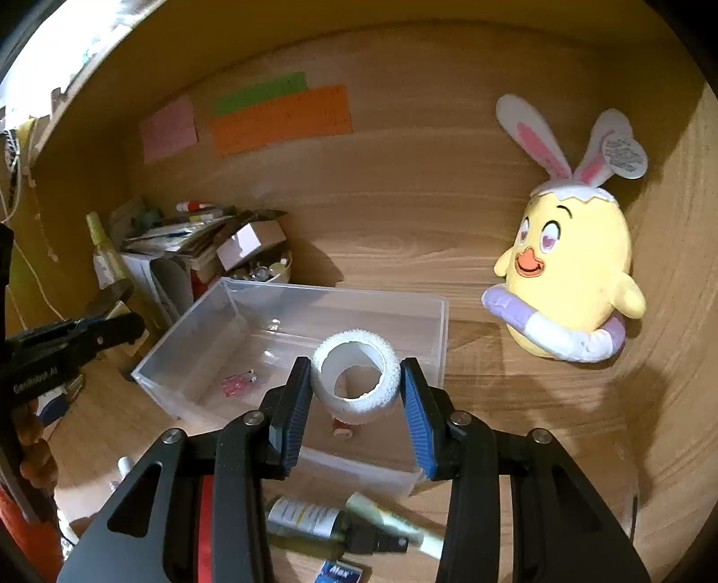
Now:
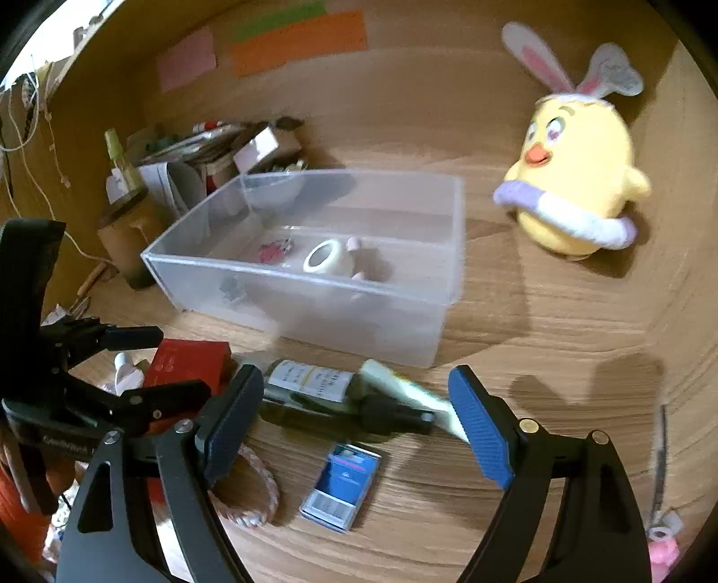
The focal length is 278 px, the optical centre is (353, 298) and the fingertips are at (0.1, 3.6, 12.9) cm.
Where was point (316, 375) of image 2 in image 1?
[308, 513]
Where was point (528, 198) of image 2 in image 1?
[517, 317]
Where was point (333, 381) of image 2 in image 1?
[323, 518]
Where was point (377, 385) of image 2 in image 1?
[360, 515]
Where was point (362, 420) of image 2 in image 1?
[348, 544]
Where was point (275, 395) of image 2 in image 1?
[274, 530]
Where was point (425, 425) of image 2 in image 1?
[401, 548]
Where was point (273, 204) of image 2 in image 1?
[259, 306]
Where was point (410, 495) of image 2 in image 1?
out of view
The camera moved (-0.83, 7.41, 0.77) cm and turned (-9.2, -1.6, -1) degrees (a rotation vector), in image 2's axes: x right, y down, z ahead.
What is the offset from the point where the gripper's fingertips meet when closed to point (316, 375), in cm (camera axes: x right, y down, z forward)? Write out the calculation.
Same point in image 1: (308, 513)
Lens distortion: too large to triangulate
Estimated depth ~ 14.4 cm
Right of the camera = (x - centre x) * depth / focal length = (316 - 353) * 14.4 / 278 = -1.9 cm
Down from the camera = (y - centre y) * depth / focal length = (375 - 298) * 14.4 / 278 = 4.0 cm
Offset = (right, down, depth) - fingertips = (-1.9, 4.0, 14.4) - (0.1, 3.6, 12.9) = (-2.0, 0.4, 1.5) cm
If I closed now, would that point be between the fingertips? maybe
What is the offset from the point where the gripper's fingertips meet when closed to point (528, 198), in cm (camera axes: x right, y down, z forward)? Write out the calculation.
Same point in image 1: (517, 317)
Lens distortion: too large to triangulate
Estimated depth ~ 19.8 cm
Right of the camera ~ 15.4 cm
Down from the camera ~ -8.8 cm
Offset = (right, down, depth) - fingertips = (15.4, -8.8, 19.8) - (0.1, 3.6, 12.9) = (15.3, -12.4, 6.9) cm
If I closed now, would that point be between the fingertips? no
